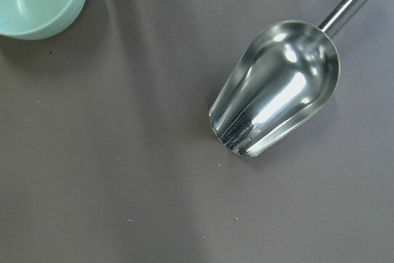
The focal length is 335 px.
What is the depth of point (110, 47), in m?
0.385
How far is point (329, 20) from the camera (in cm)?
32.8
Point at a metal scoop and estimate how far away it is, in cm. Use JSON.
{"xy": [276, 88], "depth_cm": 34.6}
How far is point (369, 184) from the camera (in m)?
0.366
